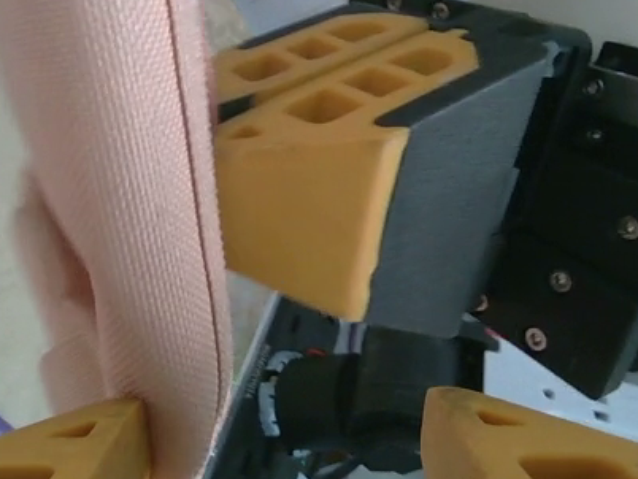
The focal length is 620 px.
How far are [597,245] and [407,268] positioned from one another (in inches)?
1.73

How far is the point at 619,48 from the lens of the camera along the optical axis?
128 mm

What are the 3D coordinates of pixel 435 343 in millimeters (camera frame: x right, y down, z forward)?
(67, 60, 370)

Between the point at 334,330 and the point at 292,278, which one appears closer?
the point at 292,278

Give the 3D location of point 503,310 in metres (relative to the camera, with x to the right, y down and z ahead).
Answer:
(0.041, 0.016, 0.144)

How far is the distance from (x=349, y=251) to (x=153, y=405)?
0.124ft

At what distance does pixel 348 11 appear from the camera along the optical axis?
139mm

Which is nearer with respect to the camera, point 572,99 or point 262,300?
point 572,99

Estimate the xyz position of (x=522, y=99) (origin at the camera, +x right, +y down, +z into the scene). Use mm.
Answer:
(36, -25, 111)

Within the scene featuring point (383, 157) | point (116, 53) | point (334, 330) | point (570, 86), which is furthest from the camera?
point (334, 330)

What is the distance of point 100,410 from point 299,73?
0.066 m

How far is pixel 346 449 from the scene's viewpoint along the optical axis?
383mm

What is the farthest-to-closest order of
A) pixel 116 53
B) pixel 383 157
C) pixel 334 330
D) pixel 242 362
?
pixel 334 330 → pixel 242 362 → pixel 383 157 → pixel 116 53

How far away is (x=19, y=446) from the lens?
0.074 m

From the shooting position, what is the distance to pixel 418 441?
35.3cm

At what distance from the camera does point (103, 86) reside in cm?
6.7

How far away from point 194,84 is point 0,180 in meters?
0.265

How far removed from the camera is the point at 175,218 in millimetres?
77

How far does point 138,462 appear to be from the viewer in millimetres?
88

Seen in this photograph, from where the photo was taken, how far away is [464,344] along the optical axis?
0.378 m

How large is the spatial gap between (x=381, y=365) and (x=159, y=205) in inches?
12.17

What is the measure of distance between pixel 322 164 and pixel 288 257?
0.017 metres
